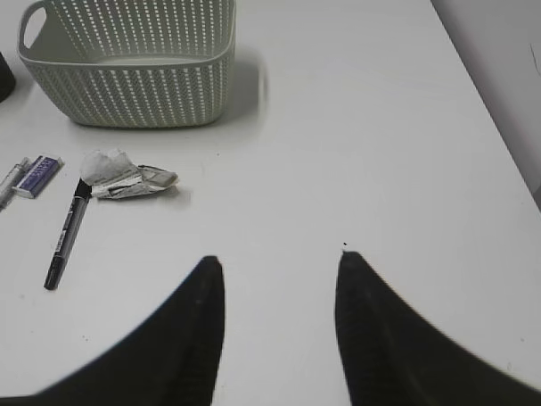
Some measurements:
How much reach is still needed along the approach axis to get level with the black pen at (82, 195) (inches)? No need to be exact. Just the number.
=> 11
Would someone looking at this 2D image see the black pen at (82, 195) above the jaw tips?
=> yes
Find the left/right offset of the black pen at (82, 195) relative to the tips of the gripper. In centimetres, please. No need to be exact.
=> left by 18
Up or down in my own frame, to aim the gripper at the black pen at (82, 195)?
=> down
